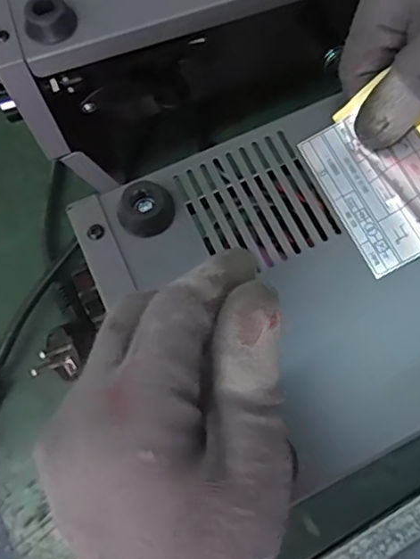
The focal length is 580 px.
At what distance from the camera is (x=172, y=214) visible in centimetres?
26.2

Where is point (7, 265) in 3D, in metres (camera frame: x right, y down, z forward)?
(-0.149, -0.013, 0.438)

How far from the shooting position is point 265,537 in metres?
0.178

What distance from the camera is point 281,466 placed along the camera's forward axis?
0.593 feet

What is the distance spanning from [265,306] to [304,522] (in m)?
0.247

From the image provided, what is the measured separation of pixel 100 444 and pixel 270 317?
6.2 cm

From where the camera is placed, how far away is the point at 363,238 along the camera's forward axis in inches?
10.07

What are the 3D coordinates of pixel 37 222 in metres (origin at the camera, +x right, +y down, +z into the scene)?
(-0.130, -0.046, 0.445)

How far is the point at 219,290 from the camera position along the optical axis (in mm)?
189

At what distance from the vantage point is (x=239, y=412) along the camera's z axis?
0.582ft

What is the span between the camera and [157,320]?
6.99 inches

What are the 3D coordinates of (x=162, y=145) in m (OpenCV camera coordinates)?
(-0.038, -0.109, 0.456)

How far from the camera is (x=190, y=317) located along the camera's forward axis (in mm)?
181

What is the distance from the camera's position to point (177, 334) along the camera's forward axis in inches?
6.98

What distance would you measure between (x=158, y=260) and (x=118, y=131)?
0.715ft

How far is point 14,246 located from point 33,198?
0.132 feet
